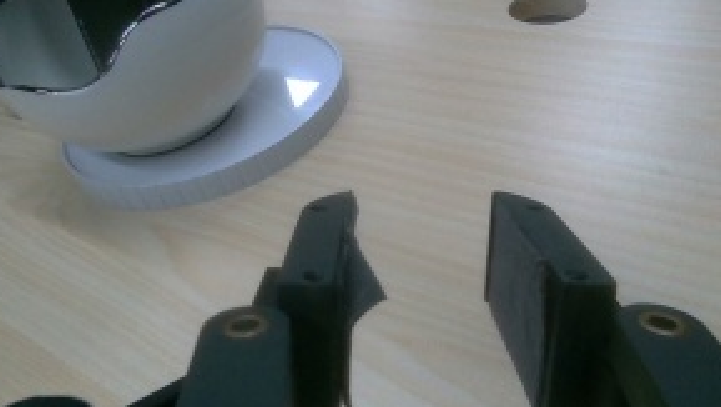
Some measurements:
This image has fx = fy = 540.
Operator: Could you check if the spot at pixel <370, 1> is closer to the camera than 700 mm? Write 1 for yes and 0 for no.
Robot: 1
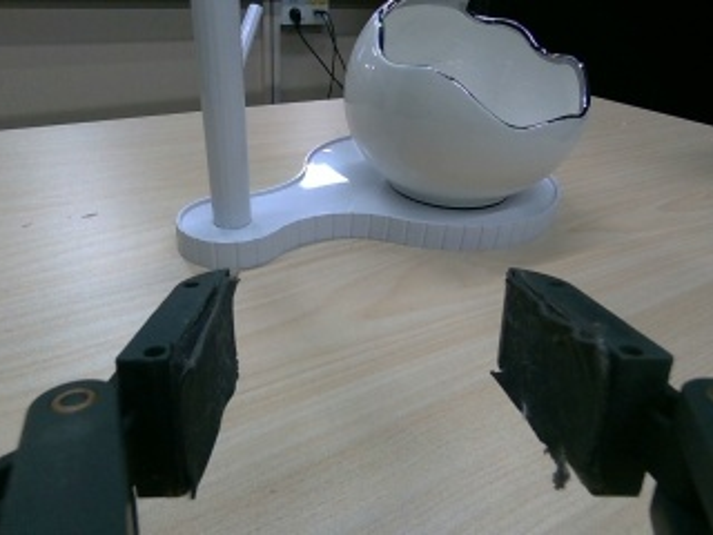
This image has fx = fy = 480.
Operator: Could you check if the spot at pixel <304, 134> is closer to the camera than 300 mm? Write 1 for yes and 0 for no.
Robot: 0
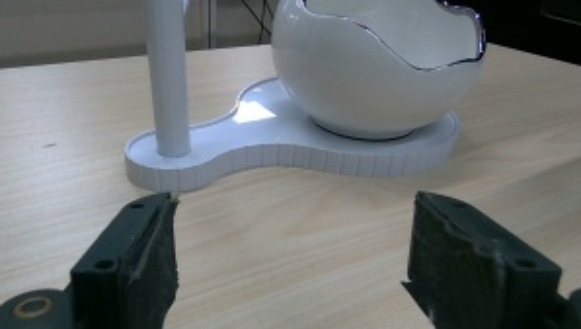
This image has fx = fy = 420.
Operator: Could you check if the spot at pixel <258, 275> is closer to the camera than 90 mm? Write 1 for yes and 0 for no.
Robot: 0
